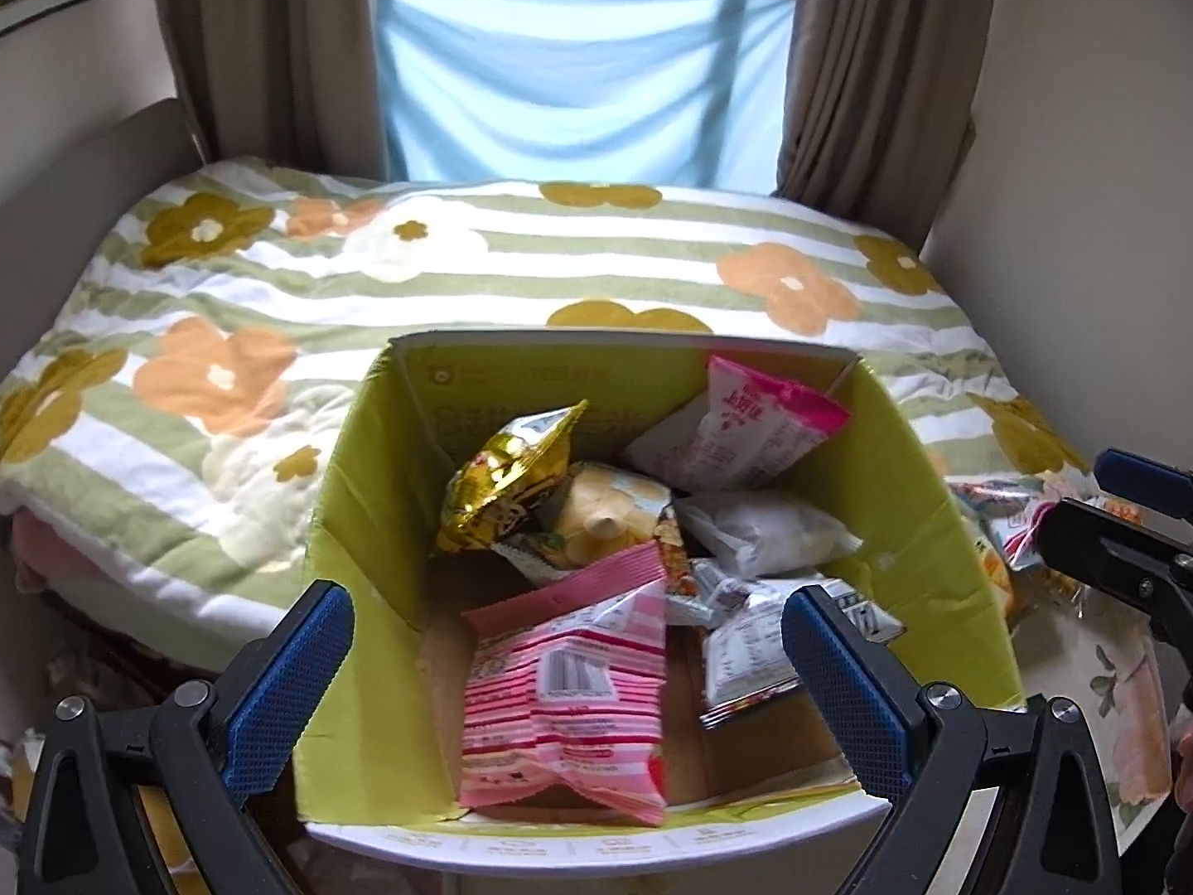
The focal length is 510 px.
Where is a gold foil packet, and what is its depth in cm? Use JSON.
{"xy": [521, 463], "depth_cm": 25.0}
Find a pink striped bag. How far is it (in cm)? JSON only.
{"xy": [562, 692], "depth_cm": 20.6}
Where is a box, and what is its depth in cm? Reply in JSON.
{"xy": [374, 770], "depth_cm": 17.1}
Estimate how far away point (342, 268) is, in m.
0.814
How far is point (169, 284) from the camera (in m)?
0.670
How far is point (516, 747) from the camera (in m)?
0.200
